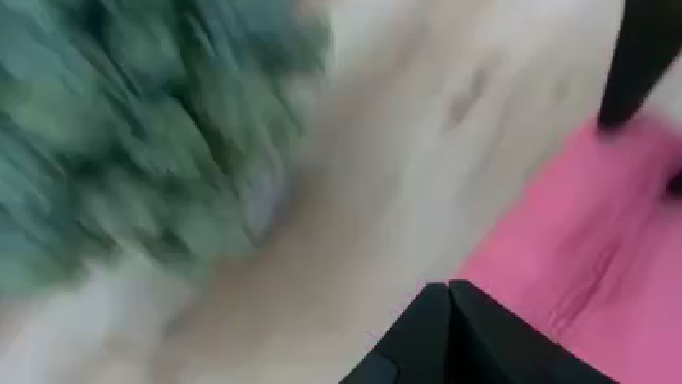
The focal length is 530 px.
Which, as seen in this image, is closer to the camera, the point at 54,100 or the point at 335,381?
the point at 54,100

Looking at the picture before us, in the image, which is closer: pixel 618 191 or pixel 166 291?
pixel 618 191

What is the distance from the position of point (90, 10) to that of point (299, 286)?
123 millimetres

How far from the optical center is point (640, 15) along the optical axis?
0.159 meters

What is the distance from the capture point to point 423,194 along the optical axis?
0.224 metres

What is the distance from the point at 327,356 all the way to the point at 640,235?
12.3cm

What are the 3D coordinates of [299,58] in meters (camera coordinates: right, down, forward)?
(-0.014, -0.047, 0.191)

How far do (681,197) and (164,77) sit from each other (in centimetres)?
17.7

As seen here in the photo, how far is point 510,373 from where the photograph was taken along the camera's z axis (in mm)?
64

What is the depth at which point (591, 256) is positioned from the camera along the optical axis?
7.16 inches

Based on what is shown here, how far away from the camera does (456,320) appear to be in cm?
8.4

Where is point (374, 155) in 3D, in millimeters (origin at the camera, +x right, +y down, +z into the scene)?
(16, -17, 243)

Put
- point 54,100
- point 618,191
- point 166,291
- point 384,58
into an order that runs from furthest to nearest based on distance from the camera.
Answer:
point 384,58 → point 166,291 → point 618,191 → point 54,100

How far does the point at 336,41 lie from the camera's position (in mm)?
291

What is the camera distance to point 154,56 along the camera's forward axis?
0.481 ft

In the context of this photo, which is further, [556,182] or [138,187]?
[556,182]

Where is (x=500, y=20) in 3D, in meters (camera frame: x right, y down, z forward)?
(0.081, -0.086, 0.263)

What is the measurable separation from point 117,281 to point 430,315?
0.669 feet

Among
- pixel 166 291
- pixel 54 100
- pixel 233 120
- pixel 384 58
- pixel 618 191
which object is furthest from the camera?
pixel 384 58

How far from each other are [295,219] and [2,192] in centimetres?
11.8

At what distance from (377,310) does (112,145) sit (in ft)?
0.363

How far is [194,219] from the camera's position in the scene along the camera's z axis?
0.153m

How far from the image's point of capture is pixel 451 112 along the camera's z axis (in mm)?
242
